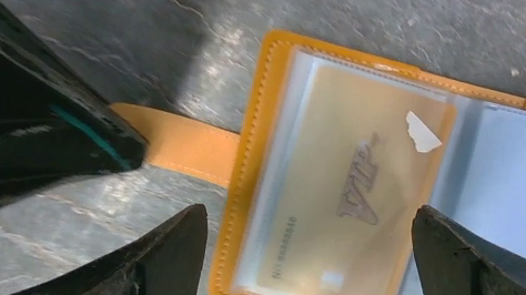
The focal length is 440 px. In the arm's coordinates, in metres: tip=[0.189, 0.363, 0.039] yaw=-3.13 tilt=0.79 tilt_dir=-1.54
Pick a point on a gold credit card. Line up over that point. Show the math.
Gold credit card: pixel (358, 180)
Spot straight below the gripper: (309, 207)
Offset right in the image ~ 0.018 m
Offset up in the image ~ 0.011 m
Image right, in the arm's axes = (cos(yaw), sin(yaw)) = (cos(-3.13), sin(-3.13)) = (-1.000, -0.012)
Image up, in the arm's axes = (-sin(yaw), cos(yaw)) = (0.012, -1.000)
Move = offset right * image right + offset up * image up = 0.018 * (-1.000, -0.012) + 0.011 * (0.012, -1.000) = (-0.018, -0.011) m
Goal = tip + move = (0.189, 0.363) + (-0.018, -0.011) = (0.171, 0.352) m
Length of the move = sqrt((-0.018)**2 + (-0.011)**2) = 0.021 m
Already lined up (within 0.02 m)? 0.021 >= 0.02, so no
